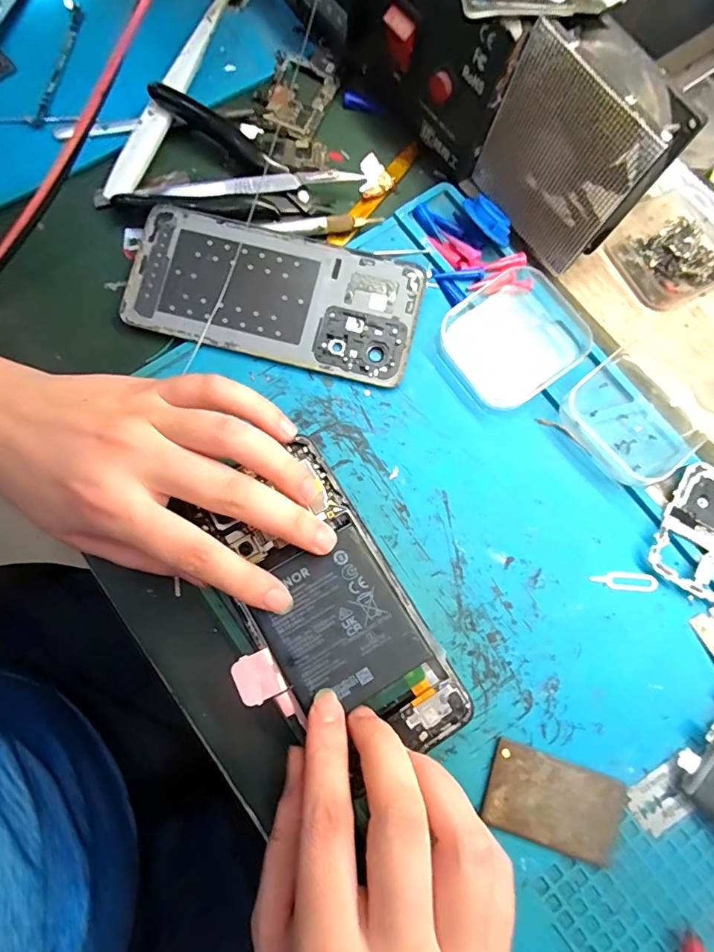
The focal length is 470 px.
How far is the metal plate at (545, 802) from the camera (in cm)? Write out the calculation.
Opposite edges: (488, 777), (620, 826)
Real size parallel to the image plane ≈ 6.4 cm
Size in pixels = √((620 − 488)² + (826 − 777)²) = 141 px
Distance from the camera = focal length × real size / size in pixels = 470 × 6.4 / 141 = 21.3 cm
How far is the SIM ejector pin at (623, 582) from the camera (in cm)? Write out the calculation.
Opposite edges: (589, 579), (658, 584)
Real size parallel to the image plane ≈ 3.5 cm
Size in pixels = √((658 − 589)² + (584 − 579)²) = 69 px
Distance from the camera = focal length × real size / size in pixels = 470 × 3.5 / 69 = 23.8 cm
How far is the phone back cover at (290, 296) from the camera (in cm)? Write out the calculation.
Opposite edges: (132, 263), (414, 333)
Real size parallel to the image plane ≈ 16.0 cm
Size in pixels = √((414 − 132)² + (333 − 263)²) = 291 px
Distance from the camera = focal length × real size / size in pixels = 470 × 16.0 / 291 = 25.8 cm
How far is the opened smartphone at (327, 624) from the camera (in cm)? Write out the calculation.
Opposite edges: (290, 444), (462, 726)
Real size parallel to the image plane ≈ 15.7 cm
Size in pixels = √((462 − 290)² + (726 − 444)²) = 330 px
Distance from the camera = focal length × real size / size in pixels = 470 × 15.7 / 330 = 22.4 cm
